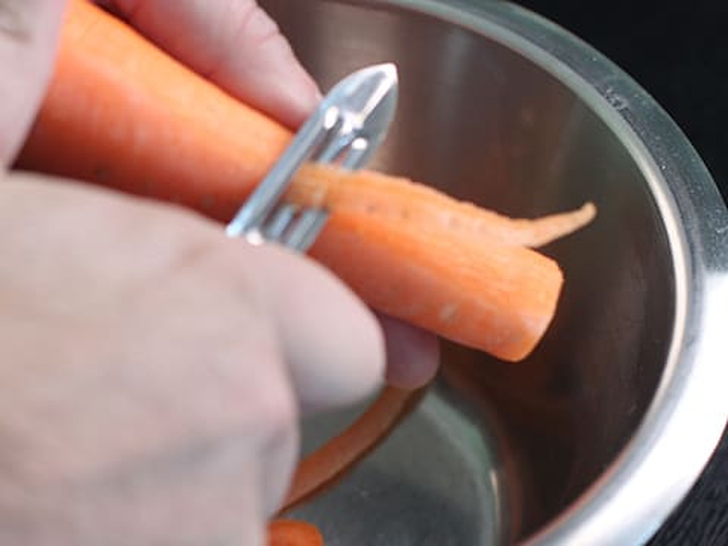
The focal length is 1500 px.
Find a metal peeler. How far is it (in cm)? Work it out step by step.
Location: (326, 144)
Opposite edges: (252, 243), (393, 65)
Span in the image = √((393 − 252)² + (243 − 65)²) = 227 px
Physical span ≈ 5.5 cm
Depth = focal length × physical span ÷ span in the image = 1500 × 5.5 ÷ 227 = 36.3 cm
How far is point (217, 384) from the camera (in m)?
0.260
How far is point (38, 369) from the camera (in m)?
0.255
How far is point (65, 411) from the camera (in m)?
0.253
